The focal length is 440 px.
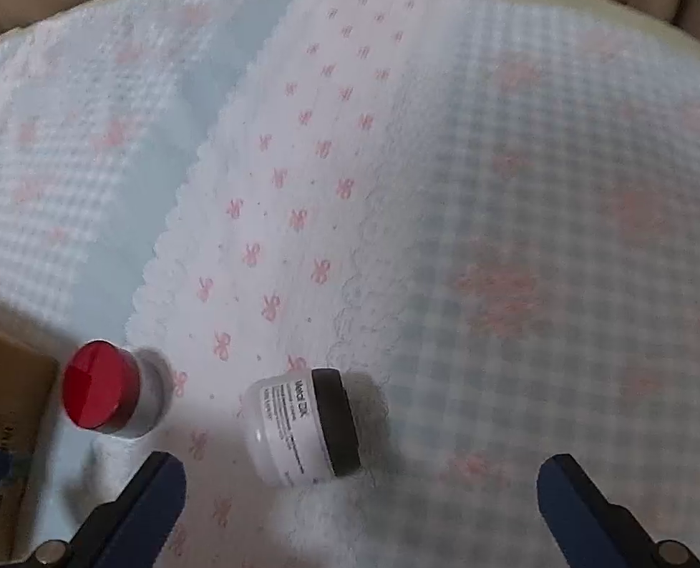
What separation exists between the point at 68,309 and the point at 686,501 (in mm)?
425

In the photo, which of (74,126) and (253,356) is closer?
(253,356)

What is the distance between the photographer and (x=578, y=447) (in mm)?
194

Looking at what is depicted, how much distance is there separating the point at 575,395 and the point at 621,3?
0.524 metres

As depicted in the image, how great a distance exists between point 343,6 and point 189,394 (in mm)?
382

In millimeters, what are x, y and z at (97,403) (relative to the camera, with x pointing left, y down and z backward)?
(140, 62, -207)

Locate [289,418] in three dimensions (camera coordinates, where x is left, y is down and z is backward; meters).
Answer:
(0.026, 0.057, -0.178)

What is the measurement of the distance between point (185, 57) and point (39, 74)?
0.294 m

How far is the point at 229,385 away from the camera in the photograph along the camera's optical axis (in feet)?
0.781

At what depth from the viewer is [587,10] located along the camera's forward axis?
358mm

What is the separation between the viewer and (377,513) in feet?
0.646

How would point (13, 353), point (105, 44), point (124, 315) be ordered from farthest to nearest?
point (105, 44) > point (124, 315) > point (13, 353)

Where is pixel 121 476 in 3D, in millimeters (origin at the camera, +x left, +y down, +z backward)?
(141, 114, -223)

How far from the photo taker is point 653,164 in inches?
10.40

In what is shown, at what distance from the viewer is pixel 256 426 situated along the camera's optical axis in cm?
18.0

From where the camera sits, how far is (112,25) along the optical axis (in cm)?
46.0

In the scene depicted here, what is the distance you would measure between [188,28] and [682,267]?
51.5 centimetres

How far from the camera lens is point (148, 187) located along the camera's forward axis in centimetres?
31.3

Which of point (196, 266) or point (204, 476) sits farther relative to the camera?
point (196, 266)

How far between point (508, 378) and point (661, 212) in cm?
17.1

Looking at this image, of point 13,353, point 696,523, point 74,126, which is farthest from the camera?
point 74,126

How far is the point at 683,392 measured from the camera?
19.5 centimetres

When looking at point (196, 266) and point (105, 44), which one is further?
point (105, 44)
